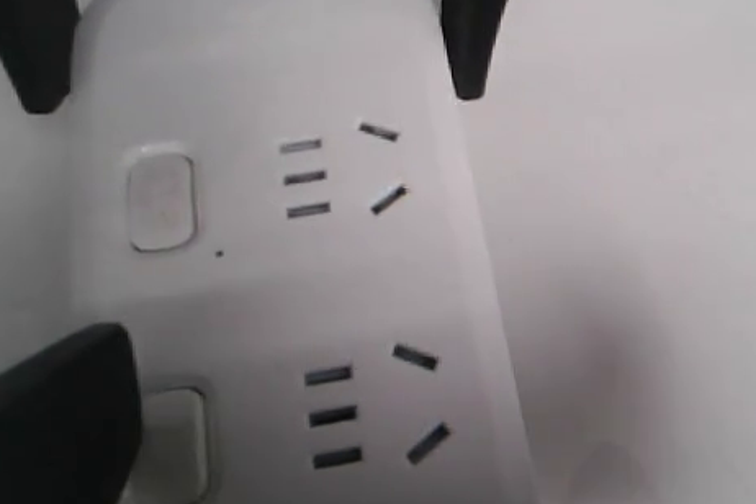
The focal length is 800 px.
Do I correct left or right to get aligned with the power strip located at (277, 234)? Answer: left
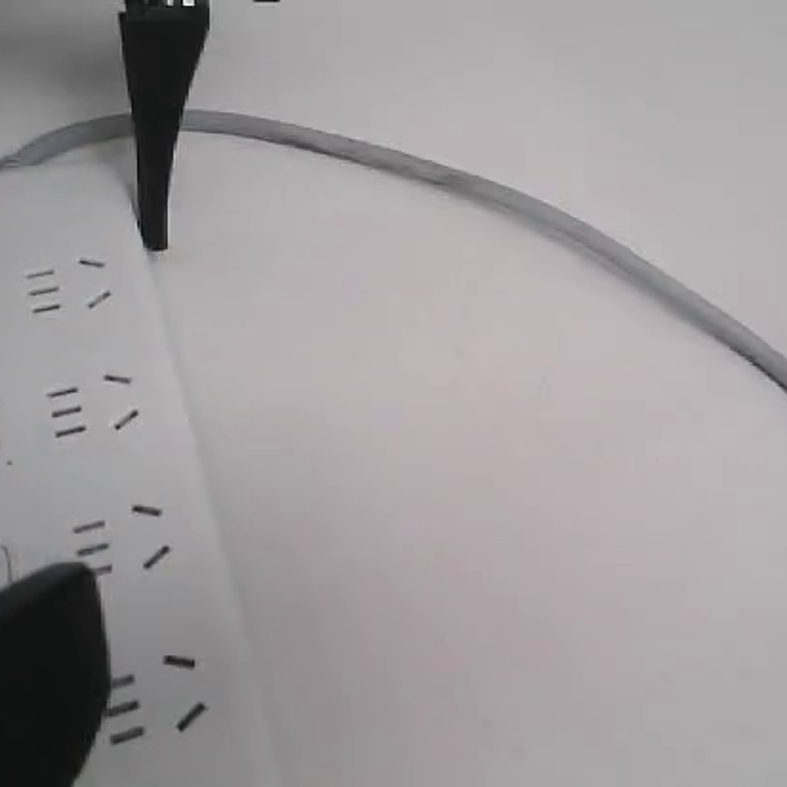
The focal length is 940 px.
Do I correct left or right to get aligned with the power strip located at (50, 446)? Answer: left
